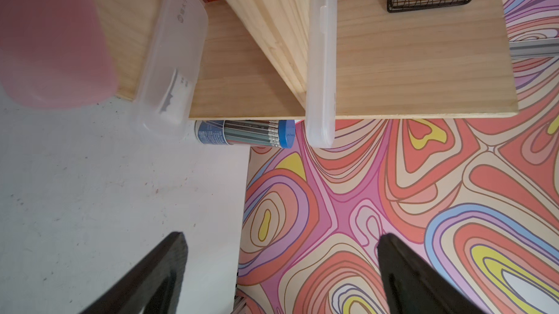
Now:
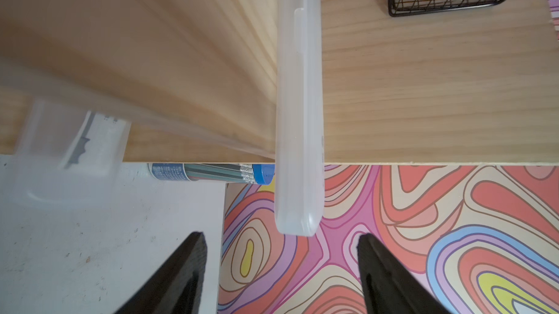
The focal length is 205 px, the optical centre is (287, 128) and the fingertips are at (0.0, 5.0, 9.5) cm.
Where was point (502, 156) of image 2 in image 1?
[459, 109]
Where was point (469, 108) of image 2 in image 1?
[440, 77]
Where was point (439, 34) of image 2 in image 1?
[422, 25]
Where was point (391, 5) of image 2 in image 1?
[389, 4]
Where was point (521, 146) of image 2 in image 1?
[472, 103]
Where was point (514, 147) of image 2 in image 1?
[469, 103]
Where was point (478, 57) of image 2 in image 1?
[448, 42]
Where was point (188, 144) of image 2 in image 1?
[235, 104]
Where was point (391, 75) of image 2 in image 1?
[386, 54]
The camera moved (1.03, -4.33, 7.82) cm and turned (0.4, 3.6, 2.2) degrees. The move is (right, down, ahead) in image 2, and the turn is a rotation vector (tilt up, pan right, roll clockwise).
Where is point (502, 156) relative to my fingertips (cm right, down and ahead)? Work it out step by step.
Same point in image 1: (459, 109)
Lens distortion: small
With the camera's turn undone = (459, 109) rotated by (-0.4, -3.6, -2.2) degrees = (437, 105)
Disparity in x = 437 - 502 = -65 px
Pixels from centre = 437 - 287 = 150 px
Depth = (focal length * move right - pixels from centre * move ahead) / disparity = (205 * 1.03 - 150 * 7.82) / (-65) = (211.15 - 1173) / (-65) = -961.85 / (-65) = 14.8 cm
Right of the camera = (x - centre x) * depth / focal length = (502 - 287) * 14.8 / 205 = 15.5 cm
Down from the camera = (y - centre y) * depth / focal length = (156 - 128) * 14.8 / 205 = 2.0 cm
Offset = (right, down, depth) - fingertips = (15.5, 2.0, 14.8) - (0.0, 5.0, 9.5) = (15.5, -3.0, 5.3) cm
Between the fingers? no
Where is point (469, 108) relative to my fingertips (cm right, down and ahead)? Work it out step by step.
Same point in image 1: (440, 77)
Lens distortion: small
With the camera's turn undone = (440, 77) rotated by (-0.4, -3.6, -2.2) degrees = (419, 75)
Disparity in x = 419 - 469 = -50 px
Pixels from centre = 419 - 287 = 132 px
Depth = (focal length * move right - pixels from centre * move ahead) / disparity = (205 * 1.03 - 132 * 7.82) / (-50) = (211.15 - 1032.24) / (-50) = -821.09 / (-50) = 16.4 cm
Right of the camera = (x - centre x) * depth / focal length = (469 - 287) * 16.4 / 205 = 14.6 cm
Down from the camera = (y - centre y) * depth / focal length = (108 - 128) * 16.4 / 205 = -1.6 cm
Offset = (right, down, depth) - fingertips = (14.6, -1.6, 16.4) - (0.0, 5.0, 9.5) = (14.6, -6.6, 6.9) cm
Between the fingers? no
